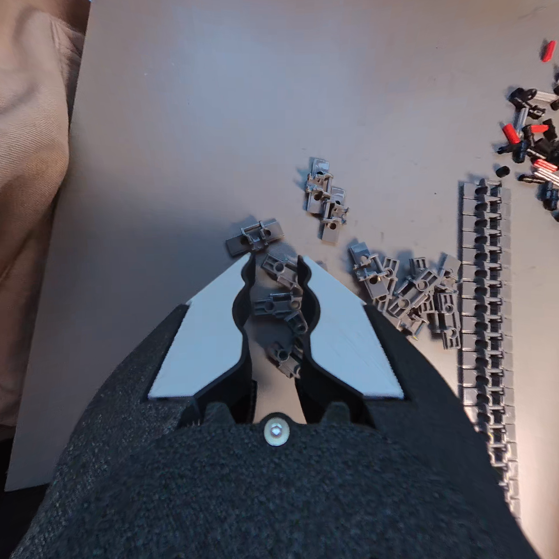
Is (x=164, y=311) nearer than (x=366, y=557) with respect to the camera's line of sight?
No

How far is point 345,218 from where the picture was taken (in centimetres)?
16.2

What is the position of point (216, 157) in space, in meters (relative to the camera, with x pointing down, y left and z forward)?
(-0.083, 0.042, 0.158)

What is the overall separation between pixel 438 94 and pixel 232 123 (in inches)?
6.17

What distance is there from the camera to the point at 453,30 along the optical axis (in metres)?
0.183

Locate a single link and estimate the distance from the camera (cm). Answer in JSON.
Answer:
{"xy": [255, 235], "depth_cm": 15.5}

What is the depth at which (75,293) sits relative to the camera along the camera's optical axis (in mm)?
143

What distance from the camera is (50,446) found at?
136mm

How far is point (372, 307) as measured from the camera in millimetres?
93

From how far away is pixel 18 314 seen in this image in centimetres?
14.0

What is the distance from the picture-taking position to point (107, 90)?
154 millimetres

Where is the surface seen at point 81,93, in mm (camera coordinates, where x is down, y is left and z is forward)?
(-120, 128, 152)

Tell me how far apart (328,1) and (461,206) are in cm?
18.2

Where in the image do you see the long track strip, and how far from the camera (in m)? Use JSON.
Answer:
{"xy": [481, 302], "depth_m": 0.164}

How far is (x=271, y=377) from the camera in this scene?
152 mm

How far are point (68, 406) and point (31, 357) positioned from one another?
0.036 m

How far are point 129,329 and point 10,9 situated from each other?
18.9cm

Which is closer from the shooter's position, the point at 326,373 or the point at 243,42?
the point at 326,373

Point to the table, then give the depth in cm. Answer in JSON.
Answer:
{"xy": [181, 121], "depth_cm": 15.7}

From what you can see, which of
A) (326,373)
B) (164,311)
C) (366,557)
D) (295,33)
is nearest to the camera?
(366,557)
